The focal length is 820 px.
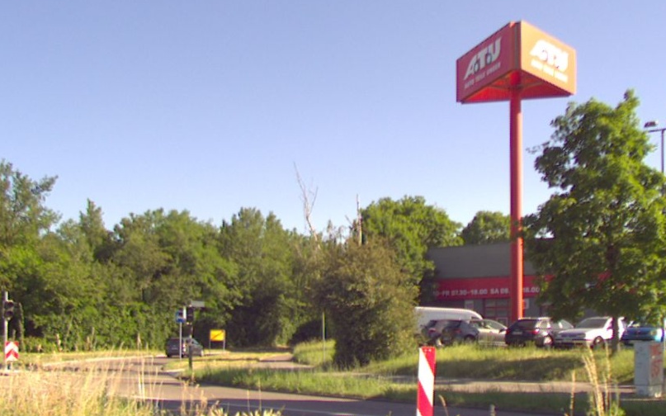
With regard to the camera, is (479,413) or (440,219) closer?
(479,413)

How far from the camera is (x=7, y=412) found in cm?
729

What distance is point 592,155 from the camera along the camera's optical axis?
94.0ft

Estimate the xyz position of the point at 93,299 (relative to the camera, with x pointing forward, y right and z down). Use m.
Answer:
(72.93, -21.62, 7.98)

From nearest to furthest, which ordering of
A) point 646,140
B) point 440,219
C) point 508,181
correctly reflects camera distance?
point 646,140
point 508,181
point 440,219

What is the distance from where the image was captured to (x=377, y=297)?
3557 centimetres

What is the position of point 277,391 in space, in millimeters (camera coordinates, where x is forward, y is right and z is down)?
(25319, -1741, 5581)

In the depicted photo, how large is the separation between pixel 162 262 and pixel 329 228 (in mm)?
34596

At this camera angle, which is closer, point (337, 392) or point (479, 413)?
point (479, 413)

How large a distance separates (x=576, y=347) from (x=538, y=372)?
4.65 m

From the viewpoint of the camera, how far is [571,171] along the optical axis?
96.0ft

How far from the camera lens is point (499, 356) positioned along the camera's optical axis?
3263 centimetres

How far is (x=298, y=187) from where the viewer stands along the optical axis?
157ft

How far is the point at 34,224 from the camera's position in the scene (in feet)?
238

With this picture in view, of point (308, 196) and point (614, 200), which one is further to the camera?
point (308, 196)

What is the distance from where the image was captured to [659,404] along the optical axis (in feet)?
58.4

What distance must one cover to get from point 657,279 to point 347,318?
13459 millimetres

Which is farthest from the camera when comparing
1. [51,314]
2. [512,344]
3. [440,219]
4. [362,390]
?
[440,219]

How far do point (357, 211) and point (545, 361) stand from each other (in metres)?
49.6

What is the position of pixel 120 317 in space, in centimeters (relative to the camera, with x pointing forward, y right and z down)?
(7307, -1921, 961)

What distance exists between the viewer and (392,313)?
34.8 meters

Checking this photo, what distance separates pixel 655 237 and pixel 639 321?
2.63m

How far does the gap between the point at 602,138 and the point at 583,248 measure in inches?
153
